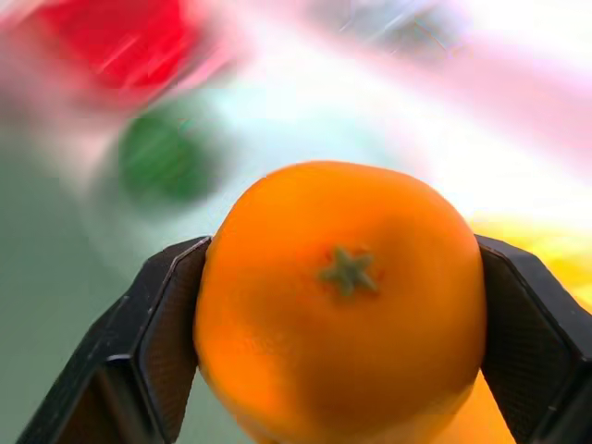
Input: Estimate depth: the orange fruit located at (339, 297).
Output: 69 mm
Input: Length of the straight line joining pixel (299, 231) and the orange fruit located at (339, 297)?
Output: 16 mm
Input: camera to pixel (299, 231) distance pls
Output: 76 mm
Input: Now determine: pixel (291, 171) or pixel (419, 418), which is farther from the camera?
Output: pixel (291, 171)
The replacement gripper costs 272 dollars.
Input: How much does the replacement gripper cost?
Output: 272 dollars
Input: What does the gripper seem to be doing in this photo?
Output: Gripping a round fruit
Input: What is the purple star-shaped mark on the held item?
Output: It's green, not purple; it looks like a stem
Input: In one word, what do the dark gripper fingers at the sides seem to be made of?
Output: Plastic
